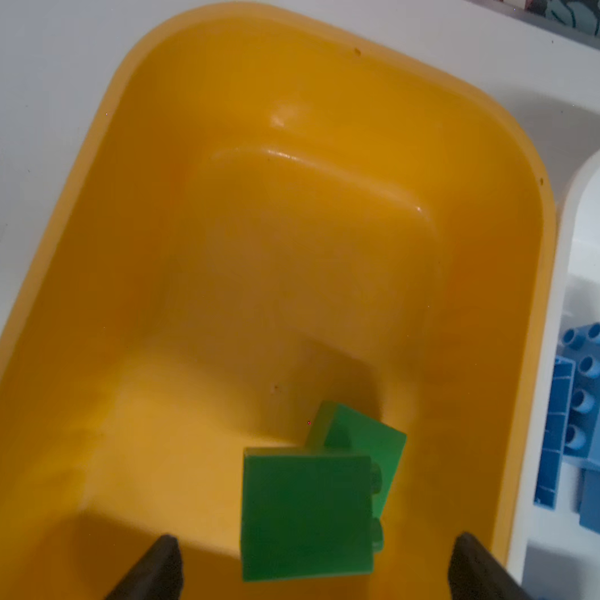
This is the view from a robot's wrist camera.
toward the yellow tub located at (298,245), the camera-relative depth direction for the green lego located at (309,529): farther
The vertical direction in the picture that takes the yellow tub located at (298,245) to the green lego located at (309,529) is down.
